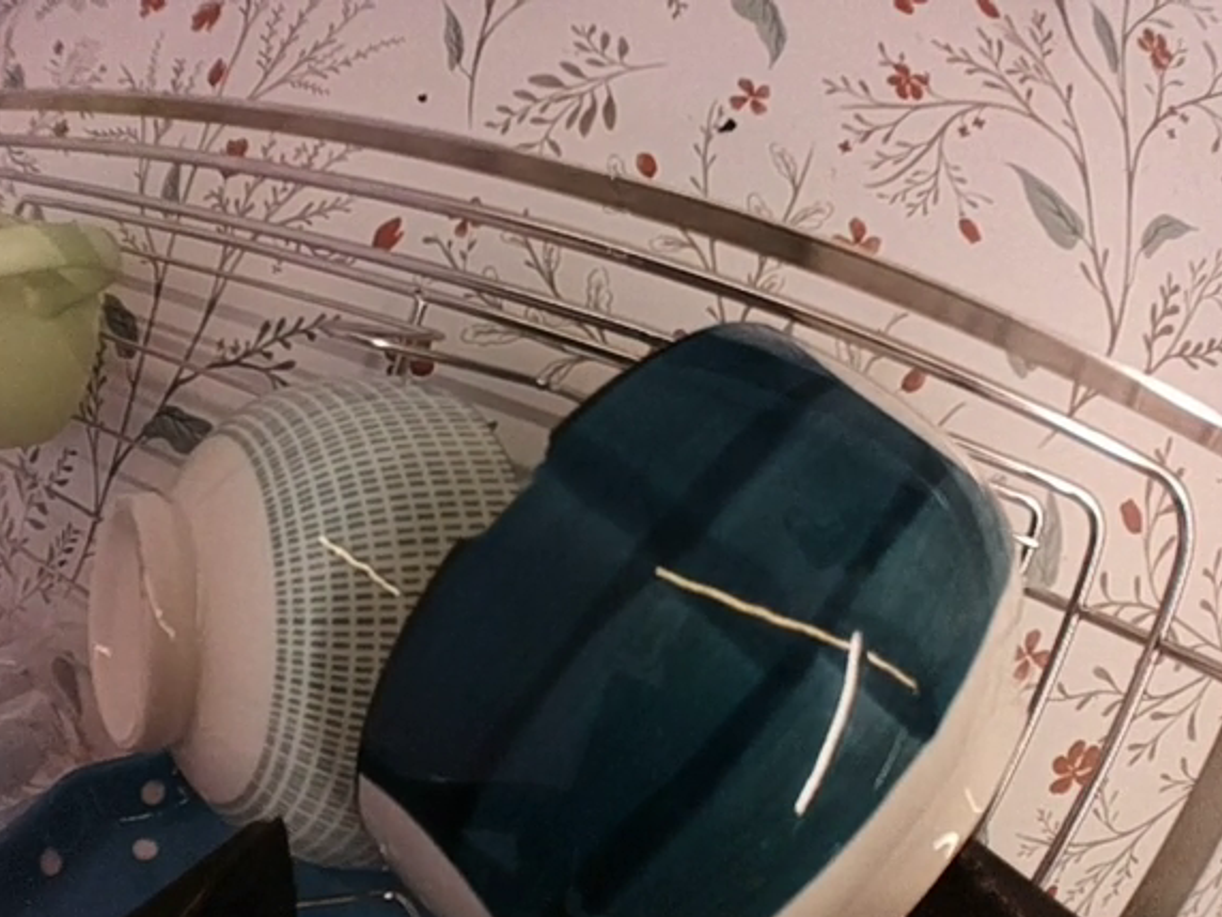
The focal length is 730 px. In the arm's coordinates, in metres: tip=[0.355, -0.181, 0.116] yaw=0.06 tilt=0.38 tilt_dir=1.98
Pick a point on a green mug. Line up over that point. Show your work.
Green mug: pixel (13, 287)
Spot straight below the gripper: (600, 871)
Error right in the image ~ -0.175 m
Error up in the image ~ 0.108 m
Image right, in the arm's axes = (cos(yaw), sin(yaw)) = (cos(0.06), sin(0.06)) = (0.998, 0.060)
Image up, in the arm's axes = (-sin(yaw), cos(yaw)) = (-0.060, 0.998)
Move = error right * image right + error up * image up = -0.175 * (0.998, 0.060) + 0.108 * (-0.060, 0.998) = (-0.181, 0.097) m
New position = tip + move = (0.355, -0.181) + (-0.181, 0.097) = (0.174, -0.084) m
Length of the move = sqrt((-0.181)**2 + 0.097**2) = 0.205 m
Lined up already (within 0.02 m)? 0.205 >= 0.02, so no
